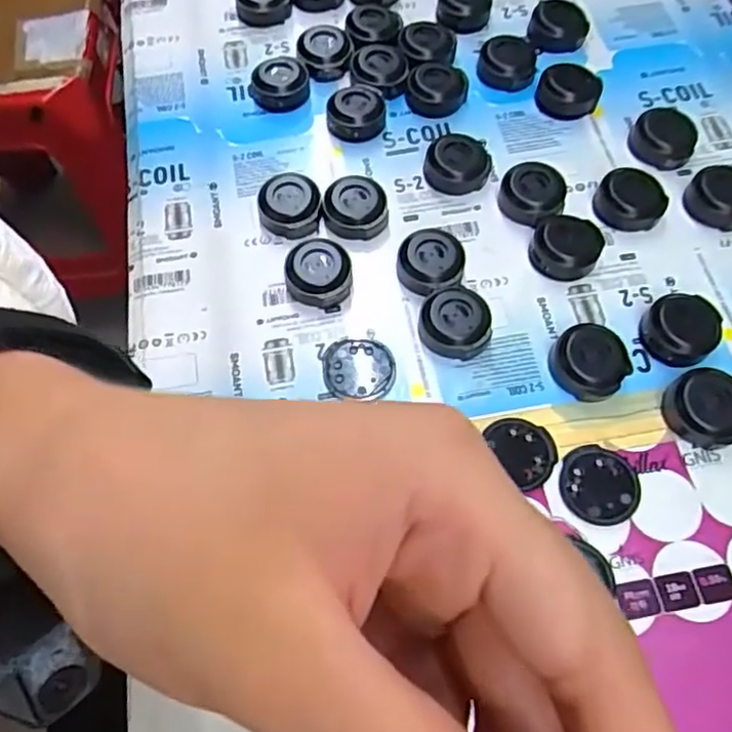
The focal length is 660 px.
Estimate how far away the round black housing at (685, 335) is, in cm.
27.7
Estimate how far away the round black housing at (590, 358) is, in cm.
26.9
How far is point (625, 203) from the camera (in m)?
0.303
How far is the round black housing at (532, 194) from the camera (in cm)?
30.7
